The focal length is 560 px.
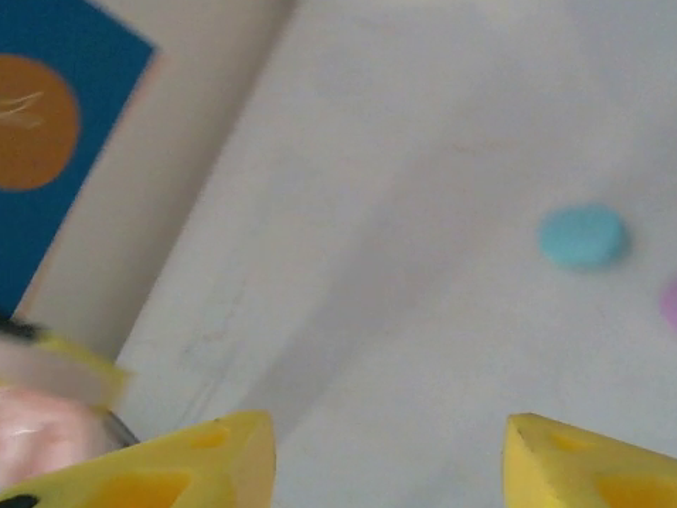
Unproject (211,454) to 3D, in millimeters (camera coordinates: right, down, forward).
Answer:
(-17, 27, 76)

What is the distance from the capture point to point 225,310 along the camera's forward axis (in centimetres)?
66.2

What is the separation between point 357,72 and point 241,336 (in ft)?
1.120

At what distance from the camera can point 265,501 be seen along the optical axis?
91mm

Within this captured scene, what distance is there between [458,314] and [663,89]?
0.233 m

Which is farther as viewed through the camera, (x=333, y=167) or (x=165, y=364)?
(x=165, y=364)

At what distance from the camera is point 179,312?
0.730 metres

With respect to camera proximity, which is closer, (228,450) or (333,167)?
(228,450)

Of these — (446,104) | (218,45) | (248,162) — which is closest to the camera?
(446,104)

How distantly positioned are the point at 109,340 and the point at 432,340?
553mm

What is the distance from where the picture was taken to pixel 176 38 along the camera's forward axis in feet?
2.637

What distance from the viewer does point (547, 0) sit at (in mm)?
511

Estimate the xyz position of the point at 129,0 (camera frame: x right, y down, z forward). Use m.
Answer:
(-0.279, -0.340, 0.754)

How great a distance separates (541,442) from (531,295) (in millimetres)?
351

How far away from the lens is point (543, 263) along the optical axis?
1.350 ft

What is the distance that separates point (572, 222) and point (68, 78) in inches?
25.53

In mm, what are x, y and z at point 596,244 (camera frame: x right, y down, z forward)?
(175, -7, 363)

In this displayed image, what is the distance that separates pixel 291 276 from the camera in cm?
60.6

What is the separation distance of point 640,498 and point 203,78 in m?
0.861

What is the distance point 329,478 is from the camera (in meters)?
0.469

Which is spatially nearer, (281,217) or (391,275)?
(391,275)

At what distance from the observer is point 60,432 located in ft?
0.533

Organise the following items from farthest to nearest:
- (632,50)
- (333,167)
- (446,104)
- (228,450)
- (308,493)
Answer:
(333,167) > (446,104) > (308,493) > (632,50) > (228,450)
